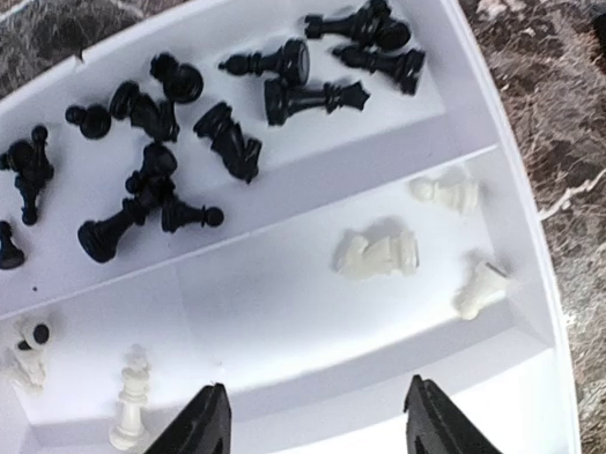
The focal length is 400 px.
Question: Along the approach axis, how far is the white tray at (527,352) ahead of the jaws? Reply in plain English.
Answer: The along-axis distance from the fingertips to the white tray at (527,352) works out to 3.0 cm.

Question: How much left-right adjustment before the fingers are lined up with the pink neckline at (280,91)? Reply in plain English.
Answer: I don't see a pink neckline.

